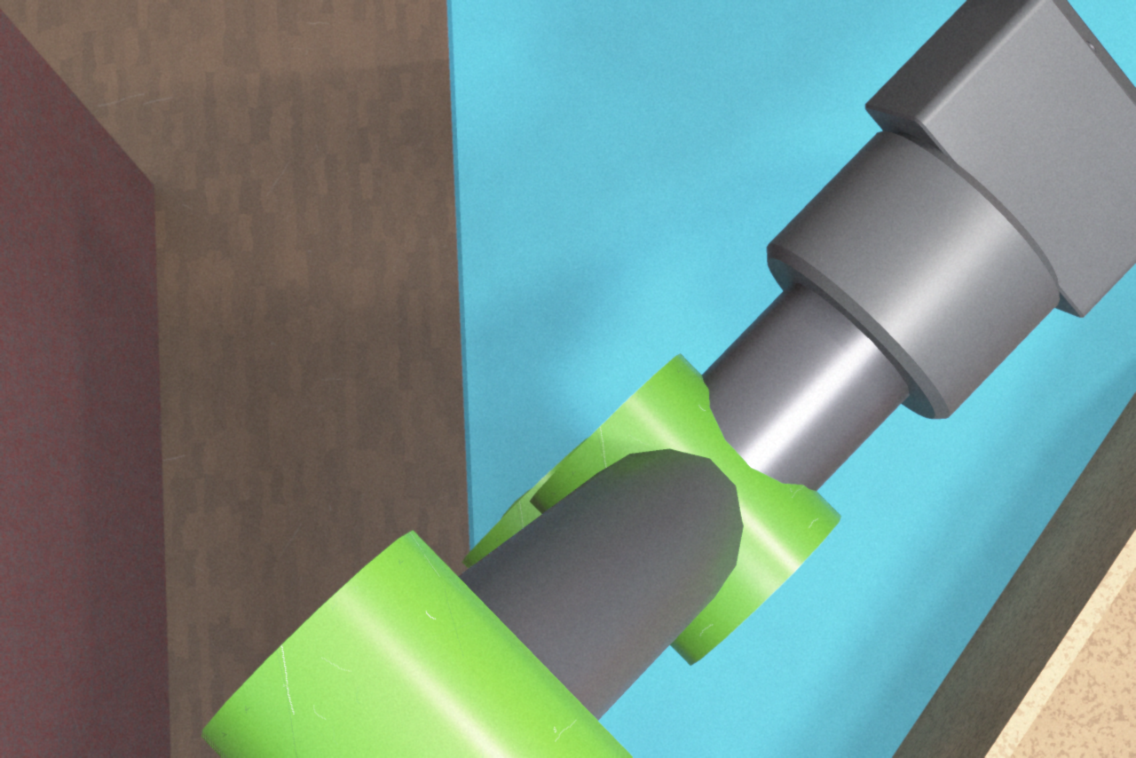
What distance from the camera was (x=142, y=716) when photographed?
1.635 m

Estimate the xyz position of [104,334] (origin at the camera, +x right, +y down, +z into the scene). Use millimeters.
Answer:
(-298, -29, 1552)

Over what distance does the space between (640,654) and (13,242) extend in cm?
77.6

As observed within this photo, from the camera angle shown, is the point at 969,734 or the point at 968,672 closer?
the point at 969,734

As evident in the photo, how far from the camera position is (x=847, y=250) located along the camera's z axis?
2.242ft

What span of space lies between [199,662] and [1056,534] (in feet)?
3.079

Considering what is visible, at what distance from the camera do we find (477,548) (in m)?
0.817

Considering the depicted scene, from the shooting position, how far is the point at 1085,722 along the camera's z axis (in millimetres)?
983

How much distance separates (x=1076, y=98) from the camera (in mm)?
697

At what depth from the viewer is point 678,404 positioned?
68.6 cm

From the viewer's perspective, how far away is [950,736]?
0.896 meters

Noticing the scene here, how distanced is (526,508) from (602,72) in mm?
268

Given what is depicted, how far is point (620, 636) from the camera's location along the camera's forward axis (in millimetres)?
571

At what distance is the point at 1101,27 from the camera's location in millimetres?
1015

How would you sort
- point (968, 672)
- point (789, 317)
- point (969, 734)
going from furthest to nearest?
point (968, 672) → point (969, 734) → point (789, 317)

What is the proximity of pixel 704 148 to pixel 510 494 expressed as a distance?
16.5 centimetres

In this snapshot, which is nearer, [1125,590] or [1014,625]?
[1014,625]

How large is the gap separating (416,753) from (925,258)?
0.259 metres

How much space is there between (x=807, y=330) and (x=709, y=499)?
64 millimetres

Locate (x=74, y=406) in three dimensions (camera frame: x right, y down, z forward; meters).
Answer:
(-0.294, 0.016, 1.437)

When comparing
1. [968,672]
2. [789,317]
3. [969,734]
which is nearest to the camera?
[789,317]

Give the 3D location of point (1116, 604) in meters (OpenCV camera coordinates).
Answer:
(0.225, 0.092, 0.988)

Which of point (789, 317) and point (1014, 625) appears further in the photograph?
point (1014, 625)
